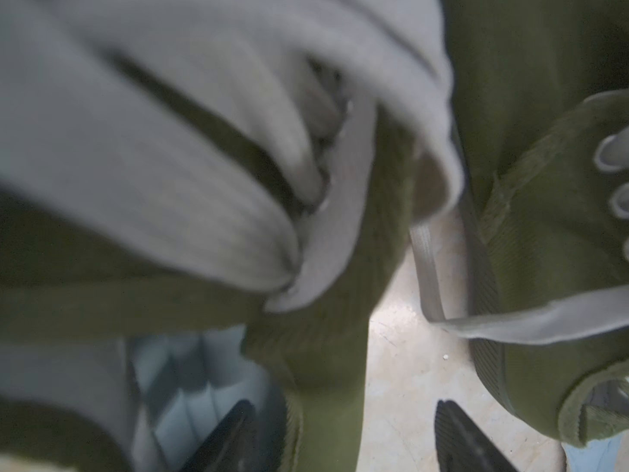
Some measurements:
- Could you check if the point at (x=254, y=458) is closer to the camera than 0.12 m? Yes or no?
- Yes.
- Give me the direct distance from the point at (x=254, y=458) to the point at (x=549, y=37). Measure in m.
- Approximately 0.148 m.
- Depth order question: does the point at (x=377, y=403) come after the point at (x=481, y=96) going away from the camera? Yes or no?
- Yes.
